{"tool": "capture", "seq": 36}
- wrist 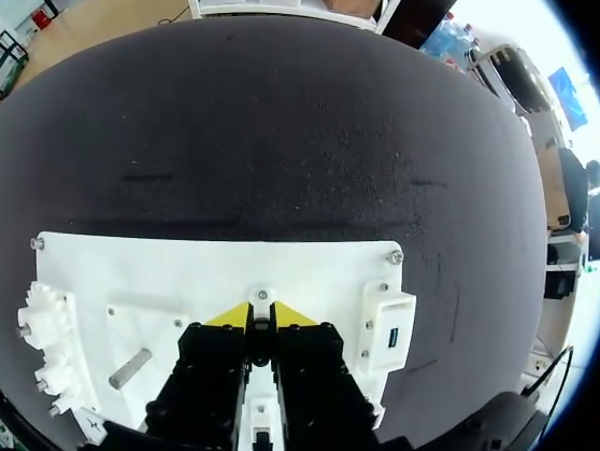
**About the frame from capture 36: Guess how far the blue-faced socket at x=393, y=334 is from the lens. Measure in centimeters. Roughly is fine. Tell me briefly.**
The blue-faced socket at x=393, y=334 sits 12 centimetres from the camera.

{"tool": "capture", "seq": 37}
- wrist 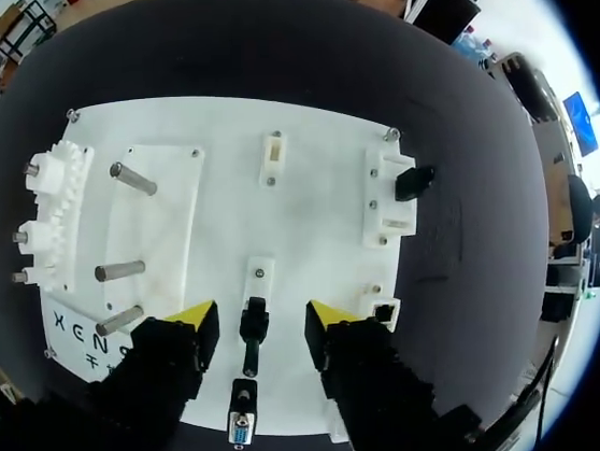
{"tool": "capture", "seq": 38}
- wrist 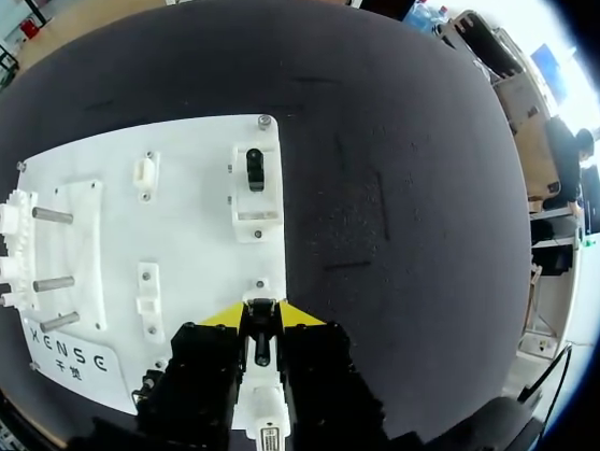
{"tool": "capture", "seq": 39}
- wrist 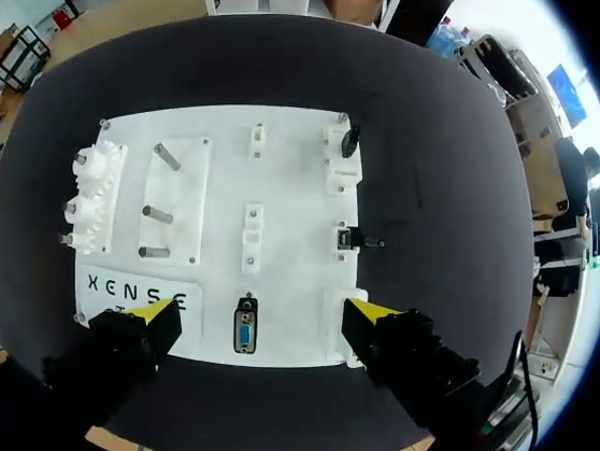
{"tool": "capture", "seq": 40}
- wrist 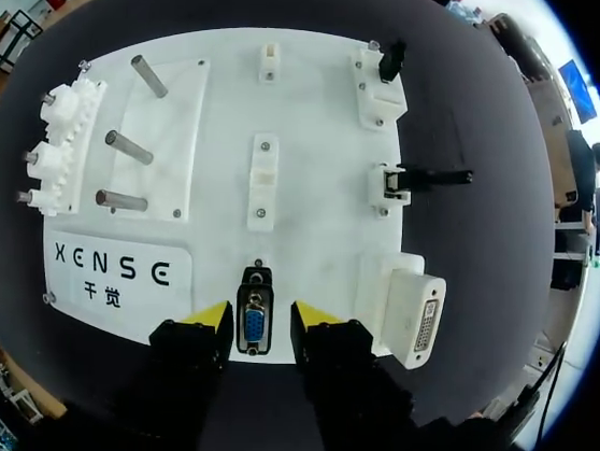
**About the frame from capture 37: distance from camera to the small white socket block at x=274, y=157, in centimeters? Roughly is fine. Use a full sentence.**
The camera sees the small white socket block at x=274, y=157 at a depth of 13 centimetres.

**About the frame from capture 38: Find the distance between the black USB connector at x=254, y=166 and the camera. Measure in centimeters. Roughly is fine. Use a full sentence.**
Looking through the camera, the black USB connector at x=254, y=166 is about 10 centimetres away.

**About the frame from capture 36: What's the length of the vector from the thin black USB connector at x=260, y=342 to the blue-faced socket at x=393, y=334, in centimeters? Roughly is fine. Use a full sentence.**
A string stretched from the thin black USB connector at x=260, y=342 to the blue-faced socket at x=393, y=334 would measure 8 centimetres.

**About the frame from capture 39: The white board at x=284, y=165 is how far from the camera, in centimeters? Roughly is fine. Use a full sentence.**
The white board at x=284, y=165 has a depth from the camera of 20 centimetres.

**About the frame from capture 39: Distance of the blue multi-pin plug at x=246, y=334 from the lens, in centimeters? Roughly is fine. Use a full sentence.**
Measured from the camera, the blue multi-pin plug at x=246, y=334 is 14 centimetres away.

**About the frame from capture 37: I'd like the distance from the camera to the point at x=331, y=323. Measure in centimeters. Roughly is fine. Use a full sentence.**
The z-distance from the camera to the point at x=331, y=323 is 9 centimetres.

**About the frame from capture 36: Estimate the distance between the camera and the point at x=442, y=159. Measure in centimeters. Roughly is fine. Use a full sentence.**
The camera sees the point at x=442, y=159 at a depth of 17 centimetres.

